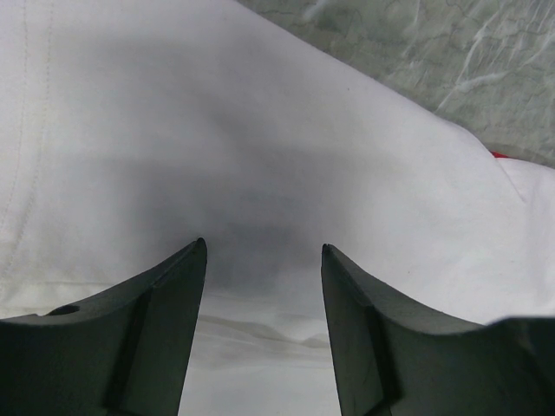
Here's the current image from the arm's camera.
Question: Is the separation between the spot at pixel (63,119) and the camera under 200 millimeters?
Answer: yes

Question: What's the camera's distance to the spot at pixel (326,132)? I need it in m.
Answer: Maybe 0.154 meters.

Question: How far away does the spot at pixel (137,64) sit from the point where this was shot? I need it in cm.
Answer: 12.1 centimeters, roughly.

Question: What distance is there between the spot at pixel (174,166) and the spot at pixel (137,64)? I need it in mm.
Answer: I get 41 millimeters.

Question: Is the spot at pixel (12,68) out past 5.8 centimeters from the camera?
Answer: yes

